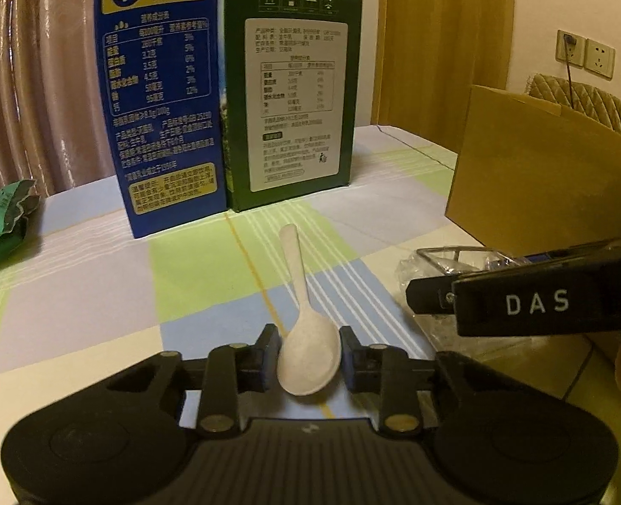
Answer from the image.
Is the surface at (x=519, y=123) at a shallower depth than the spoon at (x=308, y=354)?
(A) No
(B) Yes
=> A
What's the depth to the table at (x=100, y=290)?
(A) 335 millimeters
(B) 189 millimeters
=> B
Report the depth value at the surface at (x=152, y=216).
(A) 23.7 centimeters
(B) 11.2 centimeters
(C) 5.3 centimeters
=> A
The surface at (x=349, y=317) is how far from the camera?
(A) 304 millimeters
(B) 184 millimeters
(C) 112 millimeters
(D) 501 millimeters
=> B
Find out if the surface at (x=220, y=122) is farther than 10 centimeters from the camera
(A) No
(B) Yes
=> B
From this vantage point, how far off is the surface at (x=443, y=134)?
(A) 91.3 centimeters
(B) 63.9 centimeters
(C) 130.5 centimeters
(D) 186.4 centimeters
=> B
